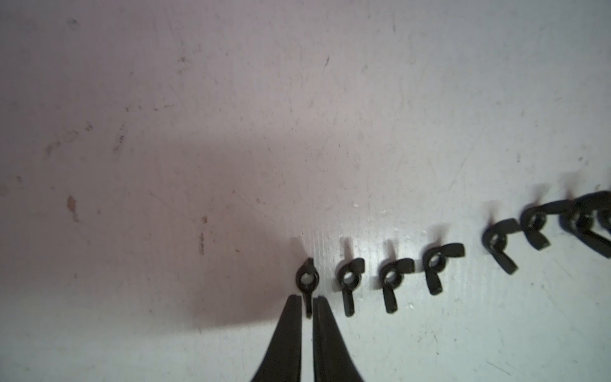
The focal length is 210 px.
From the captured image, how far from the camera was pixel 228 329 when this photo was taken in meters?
0.108

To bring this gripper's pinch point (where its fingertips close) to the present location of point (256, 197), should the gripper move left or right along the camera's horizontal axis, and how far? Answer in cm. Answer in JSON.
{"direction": "left", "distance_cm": 2.3}

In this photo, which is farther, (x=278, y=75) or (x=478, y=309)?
(x=478, y=309)

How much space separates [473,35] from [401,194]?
0.076 m

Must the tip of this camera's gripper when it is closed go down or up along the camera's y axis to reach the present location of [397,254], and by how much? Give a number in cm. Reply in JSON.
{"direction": "up", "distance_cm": 1.8}

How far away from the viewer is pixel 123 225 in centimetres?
9.7

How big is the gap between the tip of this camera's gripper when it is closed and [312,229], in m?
0.033

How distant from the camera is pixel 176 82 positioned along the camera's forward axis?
0.091 meters

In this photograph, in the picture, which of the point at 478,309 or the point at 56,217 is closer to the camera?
the point at 56,217

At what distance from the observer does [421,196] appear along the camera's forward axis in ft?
0.354

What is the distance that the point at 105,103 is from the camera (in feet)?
0.293

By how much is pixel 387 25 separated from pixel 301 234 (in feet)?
0.320

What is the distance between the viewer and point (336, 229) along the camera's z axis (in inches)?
4.20

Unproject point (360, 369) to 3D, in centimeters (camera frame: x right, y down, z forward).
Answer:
(3.0, 9.5, 11.9)

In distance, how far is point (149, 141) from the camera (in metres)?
0.093

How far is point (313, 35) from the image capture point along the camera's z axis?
93mm

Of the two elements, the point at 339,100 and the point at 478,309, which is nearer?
the point at 339,100

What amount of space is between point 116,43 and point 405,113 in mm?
127

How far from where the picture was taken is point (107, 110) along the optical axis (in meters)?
0.090

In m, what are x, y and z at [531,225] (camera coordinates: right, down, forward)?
(0.121, 0.019, 0.114)

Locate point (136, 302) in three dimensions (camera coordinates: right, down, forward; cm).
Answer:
(-8.1, 5.1, 10.2)

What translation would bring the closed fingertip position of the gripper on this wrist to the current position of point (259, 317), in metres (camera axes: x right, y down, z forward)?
(-0.024, 0.012, 0.014)

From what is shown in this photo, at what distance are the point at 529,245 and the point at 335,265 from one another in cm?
11.0

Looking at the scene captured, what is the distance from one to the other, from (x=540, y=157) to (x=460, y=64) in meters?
0.065

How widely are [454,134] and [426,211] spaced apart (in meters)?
0.038
